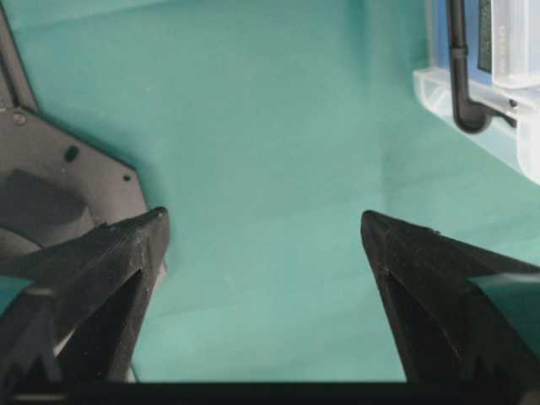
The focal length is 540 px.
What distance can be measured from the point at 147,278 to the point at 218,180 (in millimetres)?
271

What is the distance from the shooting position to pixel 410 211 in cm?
44.8

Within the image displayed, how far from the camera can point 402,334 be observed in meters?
0.132

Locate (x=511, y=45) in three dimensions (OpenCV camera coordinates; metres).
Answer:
(0.110, -0.068, 0.235)

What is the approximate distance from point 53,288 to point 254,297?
374 mm

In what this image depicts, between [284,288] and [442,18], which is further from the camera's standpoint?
[284,288]

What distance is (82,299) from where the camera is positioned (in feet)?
0.347

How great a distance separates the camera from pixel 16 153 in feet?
1.223

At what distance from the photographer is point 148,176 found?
40.8cm

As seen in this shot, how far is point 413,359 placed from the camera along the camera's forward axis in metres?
0.126

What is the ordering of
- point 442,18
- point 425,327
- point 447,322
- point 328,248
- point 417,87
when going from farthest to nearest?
1. point 328,248
2. point 417,87
3. point 442,18
4. point 425,327
5. point 447,322

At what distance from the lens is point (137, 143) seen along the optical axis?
0.397m

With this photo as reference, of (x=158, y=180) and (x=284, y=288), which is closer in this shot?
(x=158, y=180)

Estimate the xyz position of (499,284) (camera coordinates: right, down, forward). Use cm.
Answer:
(4.3, 1.6, 9.7)

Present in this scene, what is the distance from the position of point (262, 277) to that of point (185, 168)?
0.387 ft

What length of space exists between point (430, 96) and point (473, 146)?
3.10 inches

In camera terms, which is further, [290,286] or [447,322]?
[290,286]

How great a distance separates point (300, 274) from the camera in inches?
18.12

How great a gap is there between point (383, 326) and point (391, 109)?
205 mm

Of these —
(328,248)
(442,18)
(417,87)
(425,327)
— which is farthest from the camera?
(328,248)

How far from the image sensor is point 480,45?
294mm

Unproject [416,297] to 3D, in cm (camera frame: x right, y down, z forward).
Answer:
(3.5, 2.2, 12.1)

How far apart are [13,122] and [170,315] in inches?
7.96
